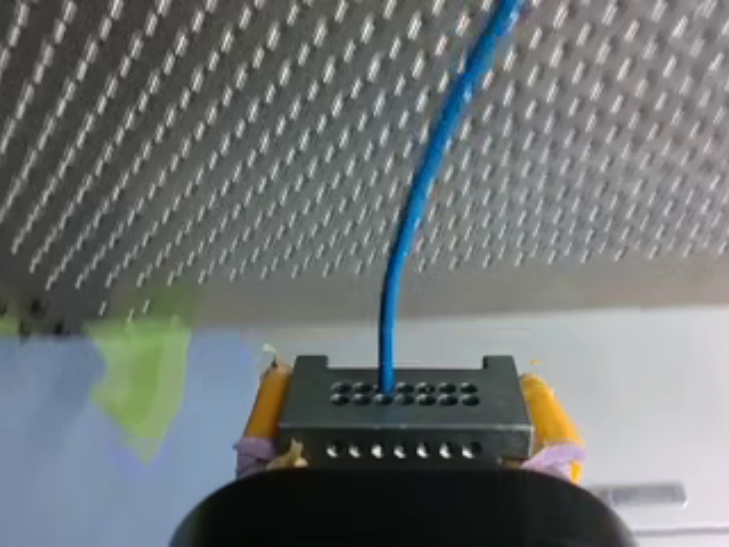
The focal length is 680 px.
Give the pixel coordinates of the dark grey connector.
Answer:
[406, 411]

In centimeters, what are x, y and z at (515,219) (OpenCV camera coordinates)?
(8.6, -3.0, 38.5)

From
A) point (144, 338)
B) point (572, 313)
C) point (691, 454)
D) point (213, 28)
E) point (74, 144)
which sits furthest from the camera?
point (691, 454)

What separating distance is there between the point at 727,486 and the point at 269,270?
57.1 centimetres

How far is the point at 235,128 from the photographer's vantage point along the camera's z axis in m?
0.340

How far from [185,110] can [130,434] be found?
24.2cm

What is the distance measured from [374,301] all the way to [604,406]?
245 mm

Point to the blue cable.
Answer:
(420,185)

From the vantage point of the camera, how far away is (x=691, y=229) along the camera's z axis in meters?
0.370

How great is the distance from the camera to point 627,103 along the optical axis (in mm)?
305

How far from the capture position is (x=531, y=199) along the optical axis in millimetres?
368

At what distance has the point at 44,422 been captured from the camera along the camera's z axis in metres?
0.675

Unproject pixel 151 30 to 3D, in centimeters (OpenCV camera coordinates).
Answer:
(-8.9, -10.2, 29.7)

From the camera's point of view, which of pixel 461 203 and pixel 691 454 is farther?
pixel 691 454

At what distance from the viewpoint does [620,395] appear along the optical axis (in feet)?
1.817

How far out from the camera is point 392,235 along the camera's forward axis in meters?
0.400

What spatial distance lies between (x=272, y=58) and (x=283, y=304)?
0.194m

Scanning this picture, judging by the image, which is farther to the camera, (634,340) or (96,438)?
(96,438)

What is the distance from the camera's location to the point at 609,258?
40.8 centimetres
